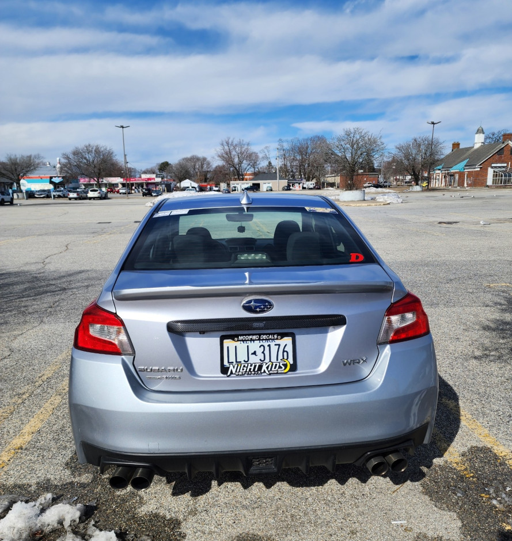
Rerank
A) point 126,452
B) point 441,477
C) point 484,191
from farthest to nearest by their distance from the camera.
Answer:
point 484,191, point 441,477, point 126,452

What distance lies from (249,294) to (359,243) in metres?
1.07

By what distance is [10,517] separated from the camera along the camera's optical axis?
7.52 ft

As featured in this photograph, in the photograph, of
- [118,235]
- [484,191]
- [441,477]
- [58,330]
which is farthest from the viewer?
[484,191]

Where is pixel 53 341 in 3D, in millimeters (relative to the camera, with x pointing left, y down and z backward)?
(2198, 765, -5047)

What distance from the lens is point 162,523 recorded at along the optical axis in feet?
7.68

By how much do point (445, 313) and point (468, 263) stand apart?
386 cm

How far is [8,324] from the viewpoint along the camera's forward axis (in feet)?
18.7

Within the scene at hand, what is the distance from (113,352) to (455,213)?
24.0 m

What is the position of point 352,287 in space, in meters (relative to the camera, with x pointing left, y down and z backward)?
(-0.46, 0.08, -2.22)

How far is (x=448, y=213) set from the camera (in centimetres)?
2397

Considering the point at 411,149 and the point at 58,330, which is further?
the point at 411,149

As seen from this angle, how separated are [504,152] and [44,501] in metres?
87.1

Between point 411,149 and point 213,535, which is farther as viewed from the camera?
point 411,149

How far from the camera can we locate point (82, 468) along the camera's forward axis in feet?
9.25

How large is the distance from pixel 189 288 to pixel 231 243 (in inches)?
51.8

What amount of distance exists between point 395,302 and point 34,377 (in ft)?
10.9

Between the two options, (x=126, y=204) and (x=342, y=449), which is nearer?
(x=342, y=449)

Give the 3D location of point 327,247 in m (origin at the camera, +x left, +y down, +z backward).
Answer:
(-0.45, -0.15, -2.91)

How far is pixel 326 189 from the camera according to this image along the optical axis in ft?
262

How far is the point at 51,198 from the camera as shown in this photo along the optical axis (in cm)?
7706

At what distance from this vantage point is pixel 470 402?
11.6ft

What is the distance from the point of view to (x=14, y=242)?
47.6 ft
